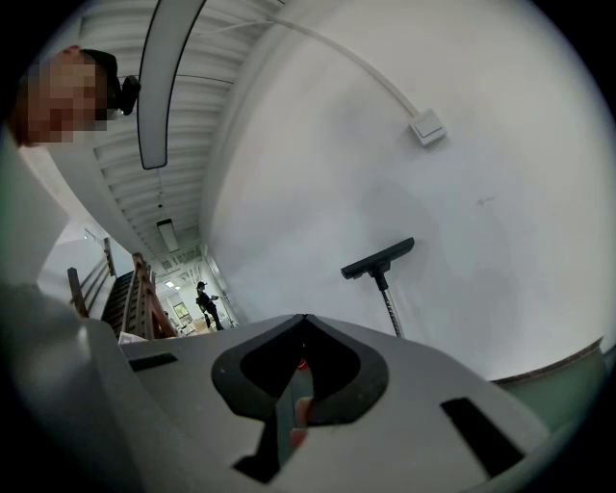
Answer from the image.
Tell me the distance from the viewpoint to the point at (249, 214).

109.1 cm

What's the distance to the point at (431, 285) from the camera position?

44.5 cm

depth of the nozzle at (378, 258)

44.1 cm

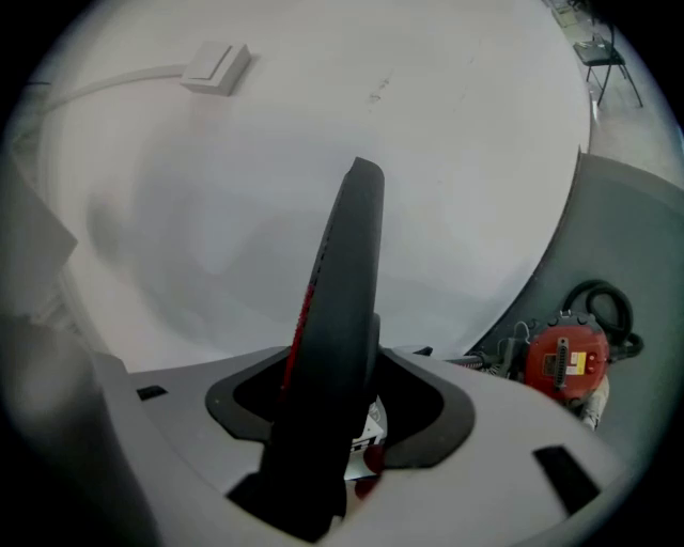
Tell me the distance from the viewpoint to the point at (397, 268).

36.0 cm

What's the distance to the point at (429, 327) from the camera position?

50.3 cm

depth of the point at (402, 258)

34.7 cm

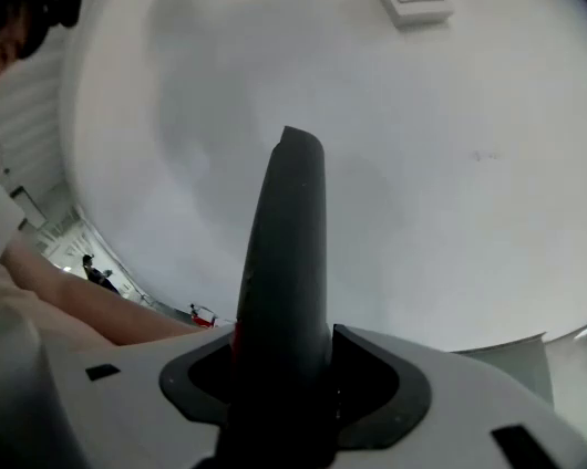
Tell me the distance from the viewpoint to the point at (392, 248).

36.2 cm

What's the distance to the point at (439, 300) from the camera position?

40.4 cm

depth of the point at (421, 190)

26.7 cm

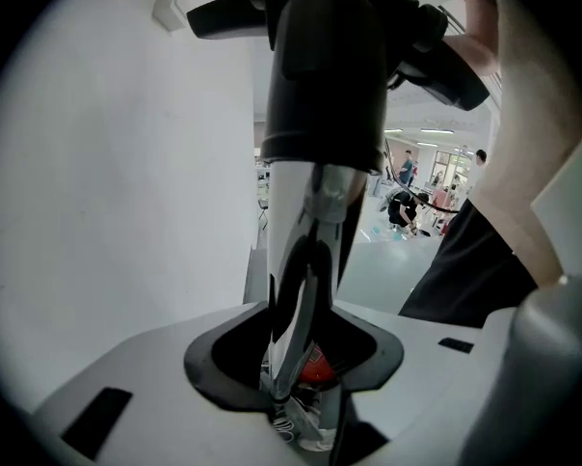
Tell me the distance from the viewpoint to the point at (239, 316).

7.8 cm

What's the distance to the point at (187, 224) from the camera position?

35.9 cm

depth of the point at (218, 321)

7.0 cm

